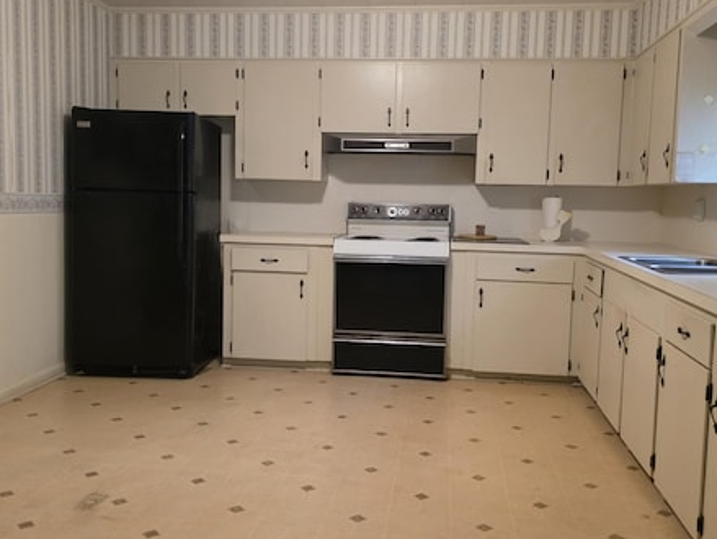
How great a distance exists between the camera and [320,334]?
473 centimetres

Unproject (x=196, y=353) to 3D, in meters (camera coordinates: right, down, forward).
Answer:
(-1.05, 0.55, 4.57)

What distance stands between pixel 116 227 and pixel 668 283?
10.5 feet

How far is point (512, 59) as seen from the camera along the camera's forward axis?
467 cm

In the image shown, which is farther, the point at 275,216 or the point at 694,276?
the point at 275,216

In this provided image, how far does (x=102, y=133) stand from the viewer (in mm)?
4331

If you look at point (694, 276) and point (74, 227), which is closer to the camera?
point (694, 276)

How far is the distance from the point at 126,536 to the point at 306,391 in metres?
1.94

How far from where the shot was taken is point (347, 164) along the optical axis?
16.9ft

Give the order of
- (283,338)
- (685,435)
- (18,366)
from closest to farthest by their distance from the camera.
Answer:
(685,435) → (18,366) → (283,338)

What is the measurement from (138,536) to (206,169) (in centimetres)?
275

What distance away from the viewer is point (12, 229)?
393 cm

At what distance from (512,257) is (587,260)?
1.58 ft

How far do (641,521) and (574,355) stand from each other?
1920 millimetres

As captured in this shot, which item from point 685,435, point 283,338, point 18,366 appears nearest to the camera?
point 685,435

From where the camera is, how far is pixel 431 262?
4.51 m

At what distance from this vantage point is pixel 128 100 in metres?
4.98

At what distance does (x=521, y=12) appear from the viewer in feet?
15.2

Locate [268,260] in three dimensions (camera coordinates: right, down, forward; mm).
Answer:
(-604, -61, 4731)

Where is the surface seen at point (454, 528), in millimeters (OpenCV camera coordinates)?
(346, 930, 2523)

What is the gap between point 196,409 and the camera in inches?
153

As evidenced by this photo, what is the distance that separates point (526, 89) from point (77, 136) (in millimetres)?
2895

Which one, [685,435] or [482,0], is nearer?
[685,435]
